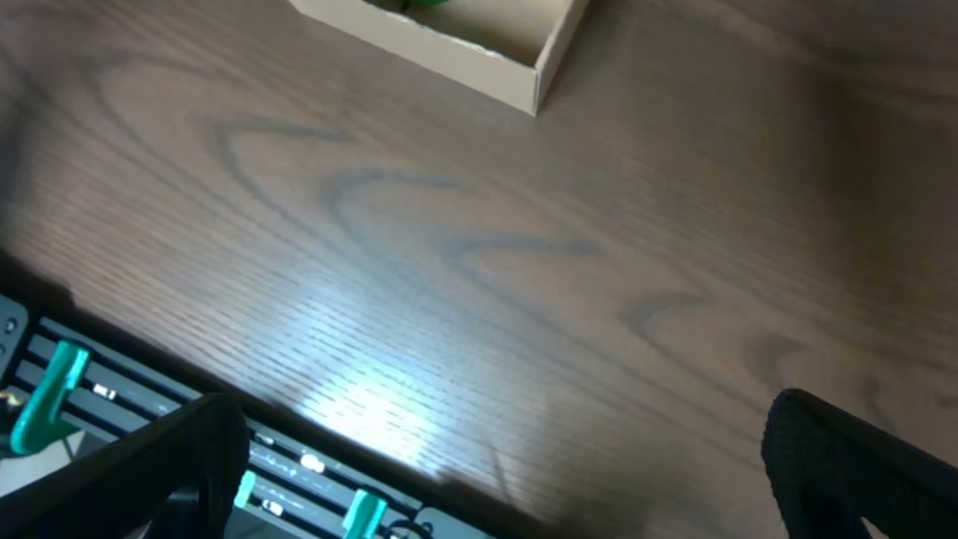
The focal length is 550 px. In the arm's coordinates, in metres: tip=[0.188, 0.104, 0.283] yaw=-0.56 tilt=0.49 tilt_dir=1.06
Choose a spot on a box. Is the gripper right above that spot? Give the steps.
Box: at (475, 53)
Where the gripper would land: (514, 307)
Gap right in the image: about -0.021 m
Gap up in the image: about 0.147 m
Image right, in the arm's axes = (cos(yaw), sin(yaw)) = (cos(-0.56), sin(-0.56)) = (0.847, -0.531)
Image up, in the arm's axes = (-sin(yaw), cos(yaw)) = (0.531, 0.847)
Move = gap right * image right + gap up * image up = -0.021 * (0.847, -0.531) + 0.147 * (0.531, 0.847) = (0.060, 0.136) m
Target = tip + move = (0.188, 0.104) + (0.060, 0.136) = (0.248, 0.240) m
Length of the move = sqrt(0.060^2 + 0.136^2) = 0.149 m
Lined up (within 0.02 m)? 0.149 >= 0.02, so no
